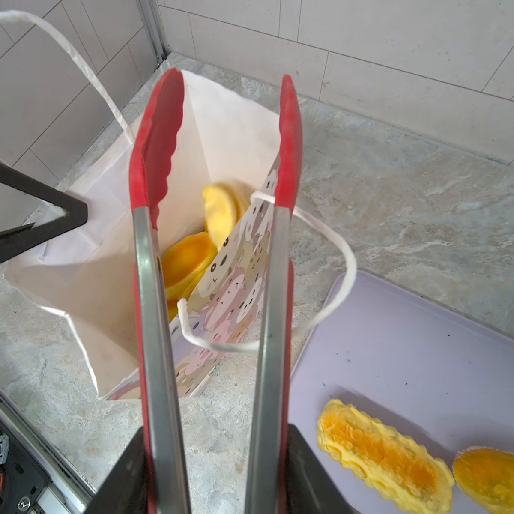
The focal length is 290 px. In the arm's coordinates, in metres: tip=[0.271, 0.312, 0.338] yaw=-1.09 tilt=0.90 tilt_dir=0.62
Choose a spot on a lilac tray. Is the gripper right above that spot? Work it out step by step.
Lilac tray: at (426, 370)
Spot straight below the gripper: (212, 443)
Error right in the picture ≈ 0.224 m
Error up in the picture ≈ 0.056 m
Picture right, in the arm's axes = (cos(yaw), sin(yaw)) = (cos(-1.09), sin(-1.09)) = (0.462, -0.887)
Picture up, in the arm's axes = (-sin(yaw), cos(yaw)) = (0.887, 0.462)
Move = error right × picture right + error up × picture up = 0.224 × (0.462, -0.887) + 0.056 × (0.887, 0.462) = (0.153, -0.173) m
New position = tip + move = (0.271, 0.312) + (0.153, -0.173) = (0.424, 0.139) m
Distance to move = √(0.153² + (-0.173)²) = 0.231 m
Lined up (within 0.02 m)? 0.231 ≥ 0.02, so no
